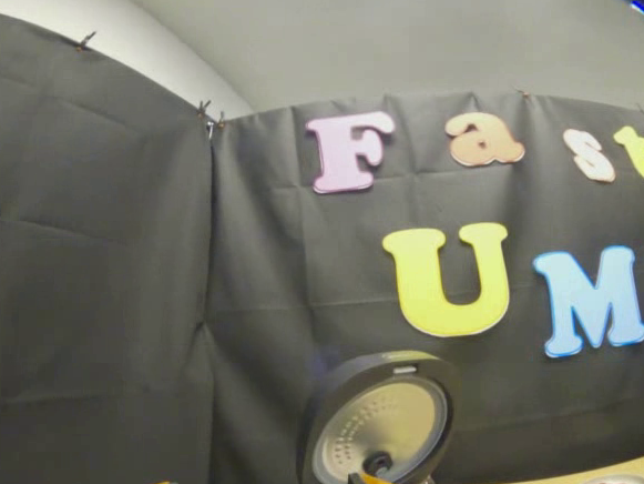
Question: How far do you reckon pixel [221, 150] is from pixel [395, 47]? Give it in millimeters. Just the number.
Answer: 2262

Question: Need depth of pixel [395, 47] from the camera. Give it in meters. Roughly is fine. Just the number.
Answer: 2.64

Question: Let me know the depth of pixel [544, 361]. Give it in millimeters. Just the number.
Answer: 786

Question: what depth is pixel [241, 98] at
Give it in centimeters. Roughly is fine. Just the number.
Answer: 341

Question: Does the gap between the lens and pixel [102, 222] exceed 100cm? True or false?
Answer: False.

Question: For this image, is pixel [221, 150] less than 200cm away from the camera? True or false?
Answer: True.

